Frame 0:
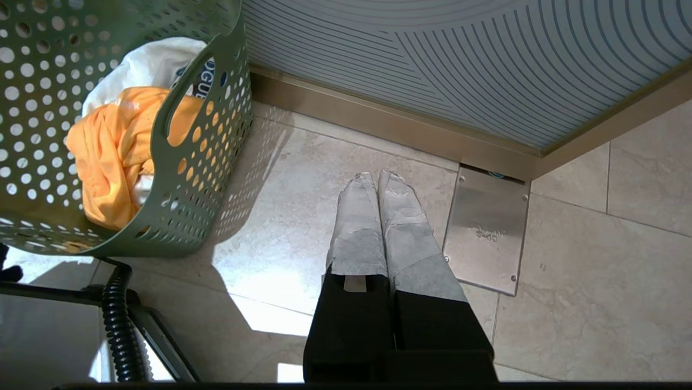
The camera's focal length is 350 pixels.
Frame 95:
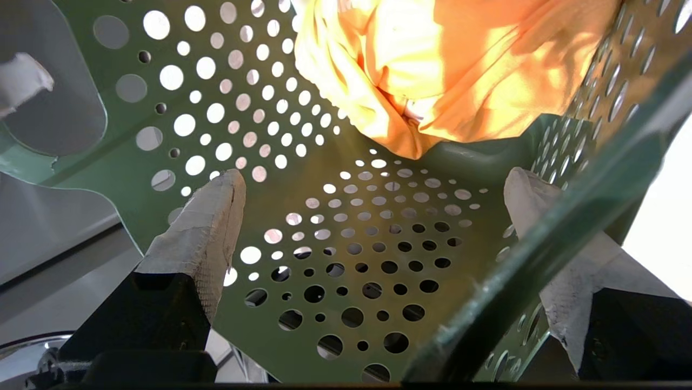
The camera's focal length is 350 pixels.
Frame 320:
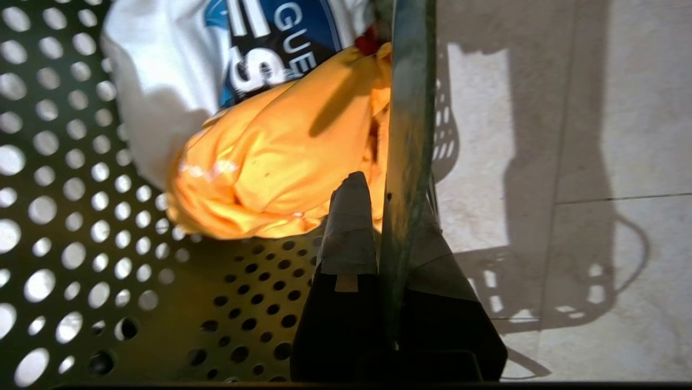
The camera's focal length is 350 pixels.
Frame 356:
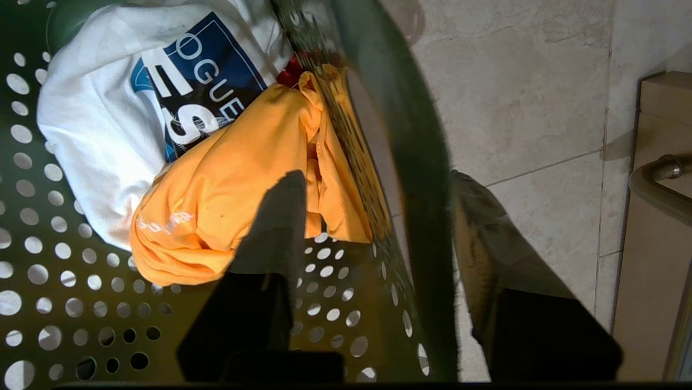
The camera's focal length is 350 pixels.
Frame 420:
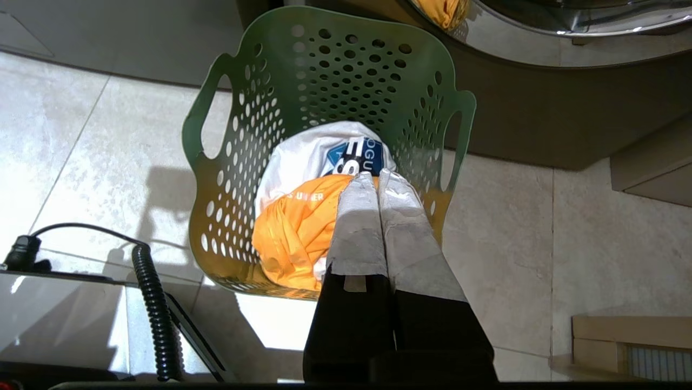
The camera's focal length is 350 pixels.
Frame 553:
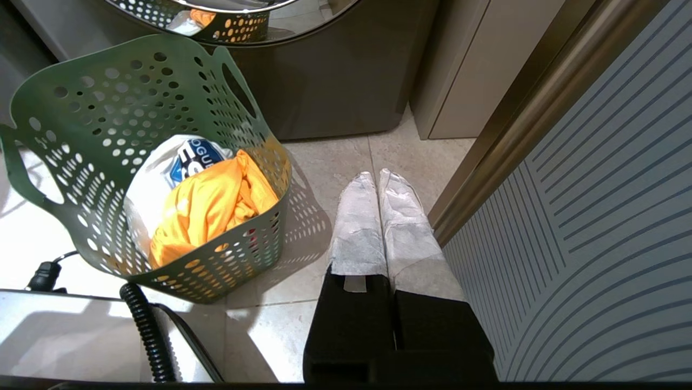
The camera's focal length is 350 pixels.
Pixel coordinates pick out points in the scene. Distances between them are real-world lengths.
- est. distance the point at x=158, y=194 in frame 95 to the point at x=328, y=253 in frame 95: 13.6 centimeters
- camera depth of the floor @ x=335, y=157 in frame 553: 86.9 centimeters
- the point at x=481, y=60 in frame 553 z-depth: 69.1 centimeters
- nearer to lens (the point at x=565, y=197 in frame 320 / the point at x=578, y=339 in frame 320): the point at x=565, y=197 in frame 320
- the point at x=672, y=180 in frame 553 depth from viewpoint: 23.2 centimeters
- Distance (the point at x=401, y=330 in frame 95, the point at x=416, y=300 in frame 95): 2.6 centimeters
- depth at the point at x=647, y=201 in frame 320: 40.7 centimeters
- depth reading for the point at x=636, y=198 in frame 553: 26.0 centimeters
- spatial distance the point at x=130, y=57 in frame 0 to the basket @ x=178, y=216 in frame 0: 30.8 centimeters
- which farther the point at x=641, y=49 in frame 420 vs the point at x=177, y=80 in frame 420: the point at x=177, y=80 in frame 420
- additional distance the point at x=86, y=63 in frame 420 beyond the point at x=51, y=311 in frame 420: 34.1 centimeters
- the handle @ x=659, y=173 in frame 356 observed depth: 44.1 centimeters
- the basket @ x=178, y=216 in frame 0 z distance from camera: 47.1 centimeters
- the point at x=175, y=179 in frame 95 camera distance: 24.3 centimeters
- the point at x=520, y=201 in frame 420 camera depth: 75.4 centimeters
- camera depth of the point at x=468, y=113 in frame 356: 45.8 centimeters
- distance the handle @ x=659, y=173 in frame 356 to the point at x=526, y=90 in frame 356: 19.5 centimeters
